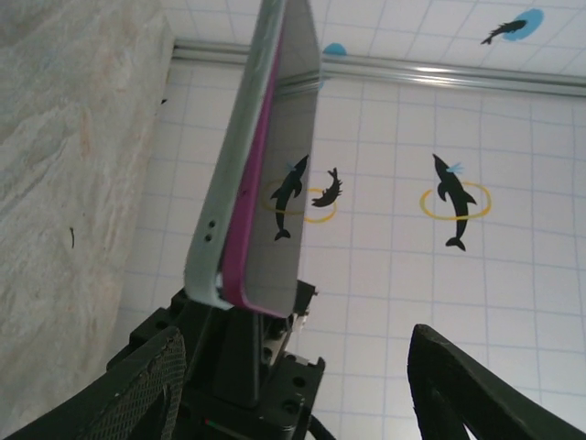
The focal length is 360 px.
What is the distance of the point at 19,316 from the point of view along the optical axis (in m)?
0.344

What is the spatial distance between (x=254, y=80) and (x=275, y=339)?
0.417 feet

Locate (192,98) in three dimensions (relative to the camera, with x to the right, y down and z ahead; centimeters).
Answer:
(-19.8, -24.5, 71.2)

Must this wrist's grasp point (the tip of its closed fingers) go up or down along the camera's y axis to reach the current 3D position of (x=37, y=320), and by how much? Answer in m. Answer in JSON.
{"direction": "down", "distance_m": 0.070}

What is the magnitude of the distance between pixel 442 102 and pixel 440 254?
309mm

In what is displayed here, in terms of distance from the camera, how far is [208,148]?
68.9 cm

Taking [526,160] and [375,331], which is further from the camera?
[526,160]

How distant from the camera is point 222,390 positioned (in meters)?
0.151

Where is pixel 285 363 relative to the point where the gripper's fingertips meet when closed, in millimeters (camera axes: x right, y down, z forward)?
(-5, 43, 98)

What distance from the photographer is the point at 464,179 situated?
26.99 inches

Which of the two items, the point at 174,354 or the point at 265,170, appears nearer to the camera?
the point at 174,354

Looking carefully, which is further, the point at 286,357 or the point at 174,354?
the point at 286,357

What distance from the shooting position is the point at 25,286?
34.7 centimetres

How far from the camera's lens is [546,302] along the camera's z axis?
0.638 meters

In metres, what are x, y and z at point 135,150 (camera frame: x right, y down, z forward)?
(-0.242, -0.110, 0.555)

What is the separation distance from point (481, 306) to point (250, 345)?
60.9 cm

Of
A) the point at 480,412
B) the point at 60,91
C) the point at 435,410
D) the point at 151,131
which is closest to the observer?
the point at 480,412

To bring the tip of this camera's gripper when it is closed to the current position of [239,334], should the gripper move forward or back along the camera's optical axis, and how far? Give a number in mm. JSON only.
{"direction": "forward", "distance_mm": 55}

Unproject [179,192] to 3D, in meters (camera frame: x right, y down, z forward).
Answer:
(-0.211, -0.054, 0.669)

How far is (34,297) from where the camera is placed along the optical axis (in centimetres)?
36.1

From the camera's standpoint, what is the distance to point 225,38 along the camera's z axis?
2.268ft

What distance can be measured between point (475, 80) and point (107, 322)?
2.565ft

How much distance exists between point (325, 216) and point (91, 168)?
1.271 ft

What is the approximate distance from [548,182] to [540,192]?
27 millimetres

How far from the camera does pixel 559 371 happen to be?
614 millimetres

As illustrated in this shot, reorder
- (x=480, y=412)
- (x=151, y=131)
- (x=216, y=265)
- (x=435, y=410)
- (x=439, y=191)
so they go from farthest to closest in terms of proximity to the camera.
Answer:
(x=439, y=191) → (x=151, y=131) → (x=216, y=265) → (x=435, y=410) → (x=480, y=412)

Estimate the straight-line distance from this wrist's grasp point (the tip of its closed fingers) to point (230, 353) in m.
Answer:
0.065
